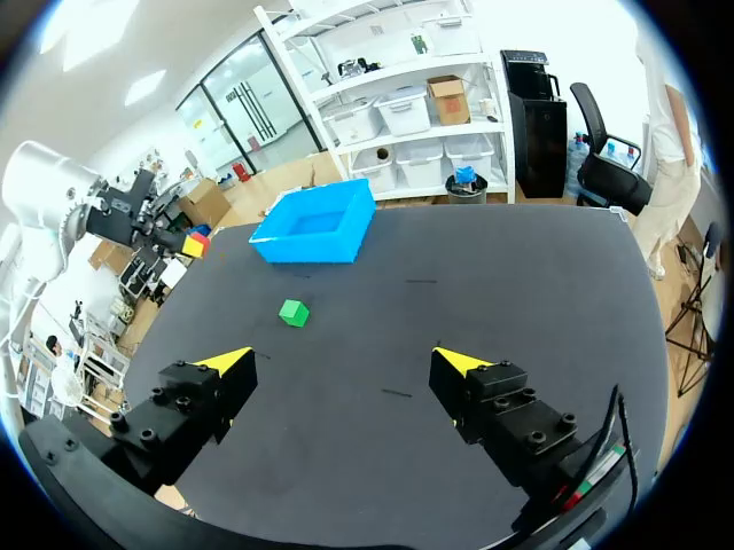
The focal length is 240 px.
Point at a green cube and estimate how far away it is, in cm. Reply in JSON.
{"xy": [294, 313], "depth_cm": 34.8}
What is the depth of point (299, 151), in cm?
353.3
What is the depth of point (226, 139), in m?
3.492
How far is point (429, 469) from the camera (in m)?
0.170
